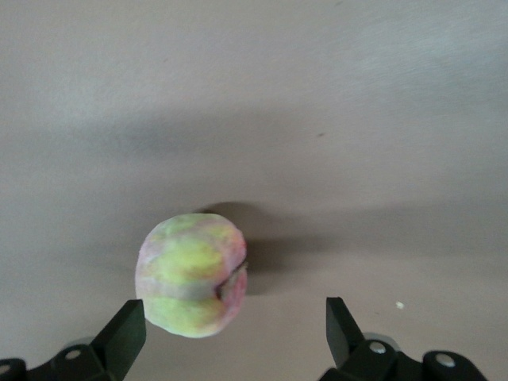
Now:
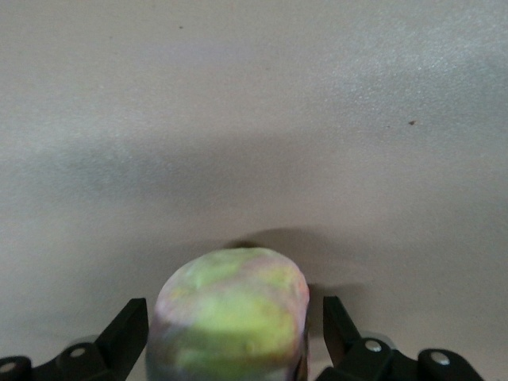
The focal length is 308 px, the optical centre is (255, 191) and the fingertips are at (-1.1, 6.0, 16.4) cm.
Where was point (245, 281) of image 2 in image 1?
[195, 232]
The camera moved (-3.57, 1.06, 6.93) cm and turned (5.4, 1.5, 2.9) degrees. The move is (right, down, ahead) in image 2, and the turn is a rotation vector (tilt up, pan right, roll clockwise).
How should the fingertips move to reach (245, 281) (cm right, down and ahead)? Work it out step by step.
Same point in image 1: (195, 232)
Lens distortion: small
Corrected for the turn = (195, 232) rotated by (-5.4, -1.5, -2.9) degrees = (188, 266)
Disparity in x = 188 - 245 = -57 px
Pixels from centre = 188 - 255 = -67 px
Depth = (focal length × move right - pixels from centre × move ahead) / disparity = (308 × (-3.57) - (-67) × 6.93) / (-57) = (-1099.56 - (-464.31)) / (-57) = -635.25 / (-57) = 11.1 cm
Right of the camera = (x - centre x) × depth / focal length = (245 - 255) × 11.1 / 308 = -0.4 cm
Down from the camera = (y - centre y) × depth / focal length = (281 - 191) × 11.1 / 308 = 3.2 cm
Offset = (right, down, depth) - fingertips = (-0.4, 3.2, 11.1) - (-1.1, 6.0, 16.4) = (0.7, -2.8, -5.3) cm
Between the fingers? no
